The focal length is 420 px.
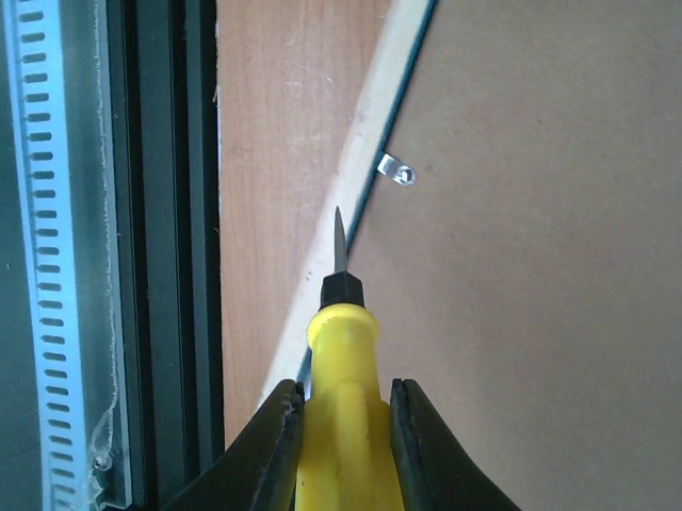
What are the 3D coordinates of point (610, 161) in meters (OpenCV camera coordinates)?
(0.104, -0.036, 0.159)

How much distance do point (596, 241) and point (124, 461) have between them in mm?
275

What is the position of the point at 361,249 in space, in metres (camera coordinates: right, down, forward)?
(0.010, -0.002, 0.195)

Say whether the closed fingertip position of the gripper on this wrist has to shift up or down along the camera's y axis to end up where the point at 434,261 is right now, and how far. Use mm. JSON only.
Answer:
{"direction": "up", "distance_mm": 29}

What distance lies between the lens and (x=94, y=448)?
0.249m

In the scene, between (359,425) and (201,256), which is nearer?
(359,425)

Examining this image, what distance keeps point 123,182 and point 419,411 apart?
0.213 m

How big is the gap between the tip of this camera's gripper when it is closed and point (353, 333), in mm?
14

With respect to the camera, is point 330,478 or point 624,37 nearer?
point 330,478

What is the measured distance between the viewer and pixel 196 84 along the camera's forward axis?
209mm

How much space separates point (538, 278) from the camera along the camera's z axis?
0.172 m

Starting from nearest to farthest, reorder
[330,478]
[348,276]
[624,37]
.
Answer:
[330,478], [348,276], [624,37]

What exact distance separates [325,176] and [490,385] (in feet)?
0.396

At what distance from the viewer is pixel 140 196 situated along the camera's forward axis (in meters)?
0.227

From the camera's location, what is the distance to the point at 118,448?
0.246 metres

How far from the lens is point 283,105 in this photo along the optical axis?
200mm

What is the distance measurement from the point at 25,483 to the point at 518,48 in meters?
0.382

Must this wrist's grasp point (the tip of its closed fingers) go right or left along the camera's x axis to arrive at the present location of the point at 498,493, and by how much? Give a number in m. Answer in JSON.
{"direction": "right", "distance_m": 0.019}

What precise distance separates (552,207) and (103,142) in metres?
0.227

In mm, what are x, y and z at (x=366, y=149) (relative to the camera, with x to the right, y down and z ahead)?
(12, -47, 190)

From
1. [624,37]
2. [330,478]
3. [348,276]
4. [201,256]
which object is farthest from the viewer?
[201,256]

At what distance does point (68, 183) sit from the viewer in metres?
0.237

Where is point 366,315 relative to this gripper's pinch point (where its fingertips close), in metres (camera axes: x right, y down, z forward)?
(0.005, -0.017, 0.011)

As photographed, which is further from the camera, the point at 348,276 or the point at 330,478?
the point at 348,276

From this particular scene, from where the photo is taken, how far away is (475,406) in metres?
0.186

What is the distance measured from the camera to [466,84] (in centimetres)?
17.1

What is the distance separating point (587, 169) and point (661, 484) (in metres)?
0.132
